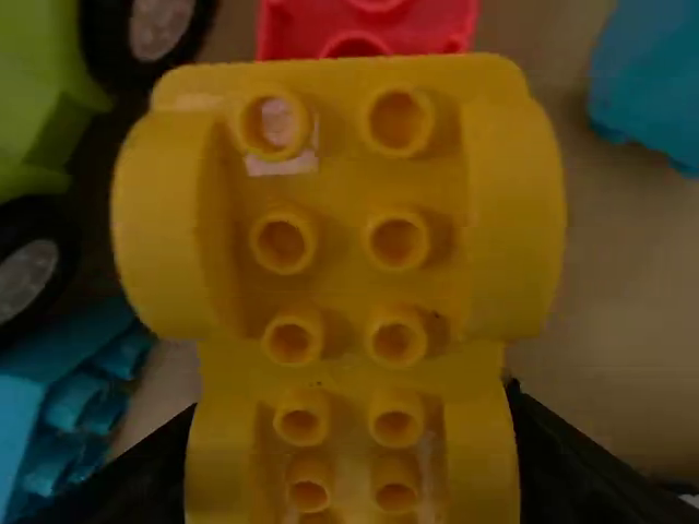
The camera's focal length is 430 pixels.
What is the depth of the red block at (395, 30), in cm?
6.7
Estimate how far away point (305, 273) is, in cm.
6.1
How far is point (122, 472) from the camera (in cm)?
6.3
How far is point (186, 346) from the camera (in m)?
0.10
